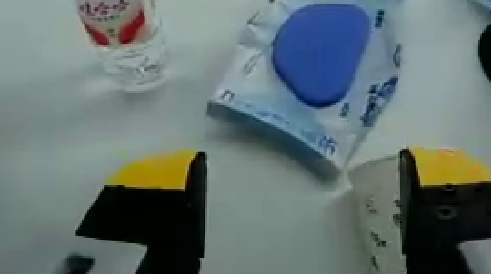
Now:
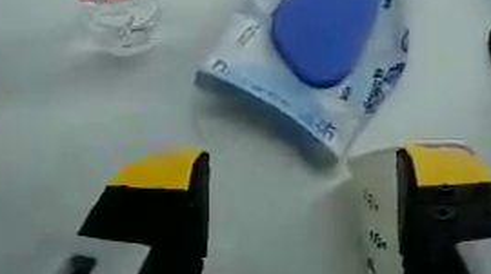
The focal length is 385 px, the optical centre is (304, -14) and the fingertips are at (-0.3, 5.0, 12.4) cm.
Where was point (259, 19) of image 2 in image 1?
[260, 48]
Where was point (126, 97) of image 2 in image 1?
[144, 130]
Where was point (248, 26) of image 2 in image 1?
[250, 56]
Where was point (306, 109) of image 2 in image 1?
[308, 128]
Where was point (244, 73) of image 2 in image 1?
[249, 100]
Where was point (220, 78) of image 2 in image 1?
[229, 107]
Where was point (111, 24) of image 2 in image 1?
[127, 65]
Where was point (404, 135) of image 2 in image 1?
[400, 144]
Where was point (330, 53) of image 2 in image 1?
[327, 74]
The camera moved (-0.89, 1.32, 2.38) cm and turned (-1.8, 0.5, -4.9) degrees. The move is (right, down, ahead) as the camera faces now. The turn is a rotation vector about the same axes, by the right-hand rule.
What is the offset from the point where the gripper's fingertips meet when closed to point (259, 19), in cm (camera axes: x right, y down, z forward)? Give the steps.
In image 1: (260, 48)
Lens distortion: too large to triangulate
Depth by eye: about 28.3 cm
Right of the camera = (x - centre x) * depth / focal length = (259 - 304) * 28.3 / 385 = -3.3 cm
Down from the camera = (y - centre y) * depth / focal length = (19 - (-14)) * 28.3 / 385 = 2.4 cm
From the fingertips = (right, down, depth) - fingertips = (-3.3, 2.4, 28.3) - (-0.3, 5.0, 12.4) = (-3.0, -2.6, 15.9) cm
Between the fingers? no
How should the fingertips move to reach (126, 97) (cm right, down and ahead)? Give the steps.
In image 1: (144, 130)
Lens distortion: too large to triangulate
Depth by eye: about 23.0 cm
Right of the camera: about -11.9 cm
Down from the camera: about 7.4 cm
From the fingertips = (right, down, depth) - fingertips = (-11.9, 7.4, 23.0) - (-0.3, 5.0, 12.4) = (-11.6, 2.4, 10.6) cm
Between the fingers? no
